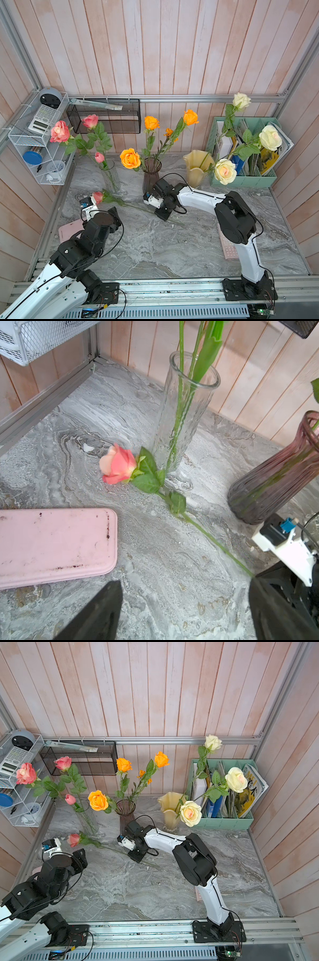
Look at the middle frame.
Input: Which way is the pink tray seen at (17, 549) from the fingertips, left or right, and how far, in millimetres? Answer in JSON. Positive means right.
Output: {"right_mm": -207}
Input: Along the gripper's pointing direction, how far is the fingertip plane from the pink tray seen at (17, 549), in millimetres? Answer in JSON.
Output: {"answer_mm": 101}
